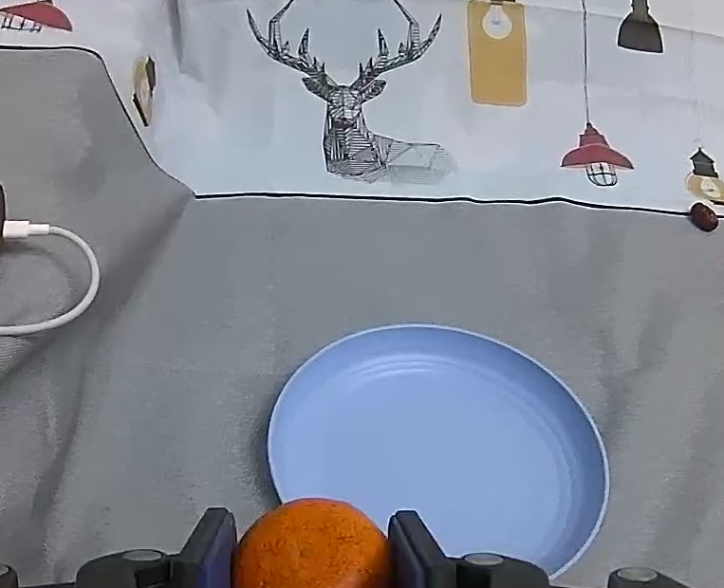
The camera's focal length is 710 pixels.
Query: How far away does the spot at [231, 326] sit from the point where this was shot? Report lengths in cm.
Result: 48.8
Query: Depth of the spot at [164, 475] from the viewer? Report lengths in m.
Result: 0.378
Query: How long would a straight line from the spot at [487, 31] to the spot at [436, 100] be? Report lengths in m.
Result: 0.094
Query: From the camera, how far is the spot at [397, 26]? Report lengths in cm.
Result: 68.7
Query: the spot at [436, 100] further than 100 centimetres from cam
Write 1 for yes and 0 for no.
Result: 0
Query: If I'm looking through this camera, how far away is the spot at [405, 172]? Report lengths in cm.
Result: 66.7
